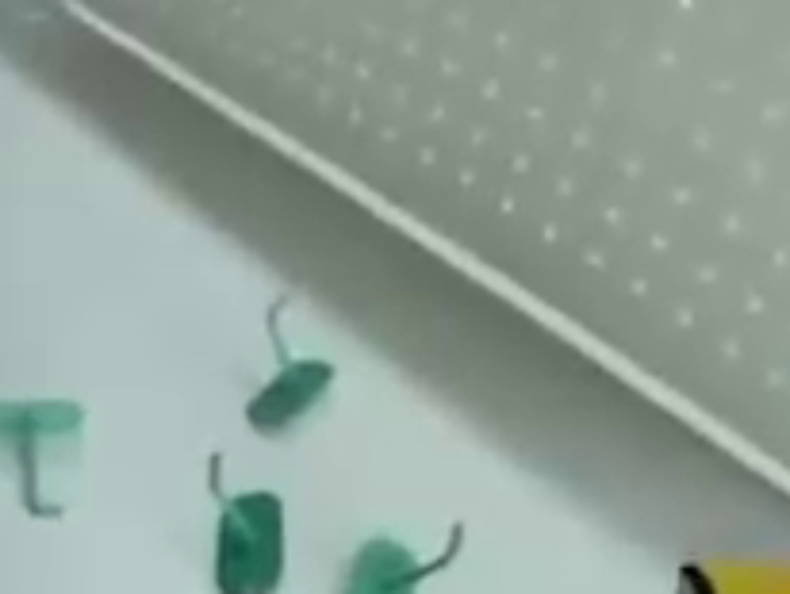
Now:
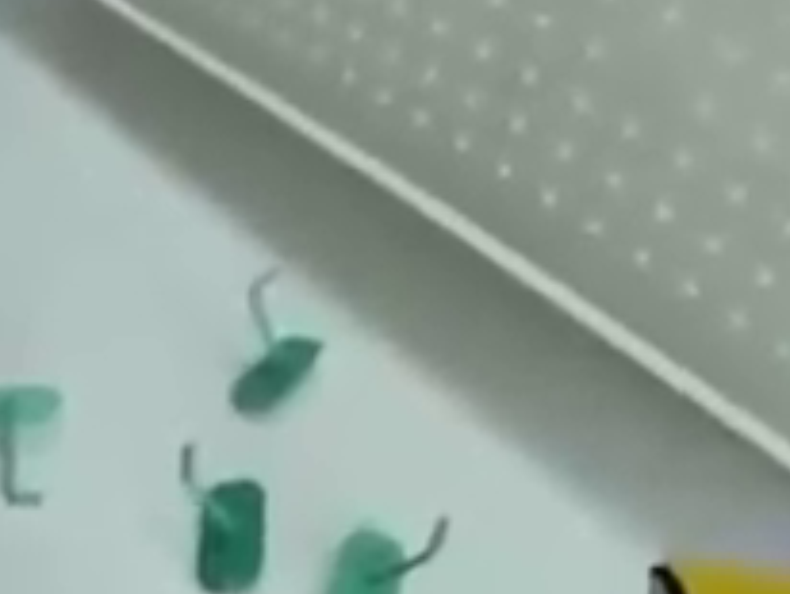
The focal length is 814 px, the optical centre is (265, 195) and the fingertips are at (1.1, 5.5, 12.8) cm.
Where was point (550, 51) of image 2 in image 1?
[553, 91]
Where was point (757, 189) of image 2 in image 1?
[748, 220]
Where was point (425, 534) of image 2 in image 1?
[441, 542]
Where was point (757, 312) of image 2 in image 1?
[748, 338]
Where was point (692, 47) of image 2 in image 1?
[687, 85]
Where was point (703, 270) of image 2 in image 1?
[697, 298]
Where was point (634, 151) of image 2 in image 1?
[633, 187]
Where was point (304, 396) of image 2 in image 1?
[317, 415]
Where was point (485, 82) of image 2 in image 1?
[490, 120]
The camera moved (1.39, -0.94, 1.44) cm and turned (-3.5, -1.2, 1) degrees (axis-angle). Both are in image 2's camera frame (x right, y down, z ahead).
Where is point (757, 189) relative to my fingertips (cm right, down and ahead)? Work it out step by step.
Same point in image 1: (748, 220)
Lens distortion: too large to triangulate
Depth ≈ 27.1 cm
Right of the camera ≈ 18.8 cm
Down from the camera ≈ -0.2 cm
Offset = (right, down, depth) − fingertips = (18.8, -0.2, 27.1) − (1.1, 5.5, 12.8) = (17.7, -5.7, 14.3) cm
If I closed now, would that point be between the fingertips? no
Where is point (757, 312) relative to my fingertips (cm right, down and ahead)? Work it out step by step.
Same point in image 1: (748, 338)
Lens distortion: too large to triangulate
Depth ≈ 28.8 cm
Right of the camera ≈ 20.2 cm
Down from the camera ≈ 4.8 cm
Offset = (right, down, depth) − fingertips = (20.2, 4.8, 28.8) − (1.1, 5.5, 12.8) = (19.1, -0.7, 16.0) cm
If I closed now, would that point be between the fingertips? no
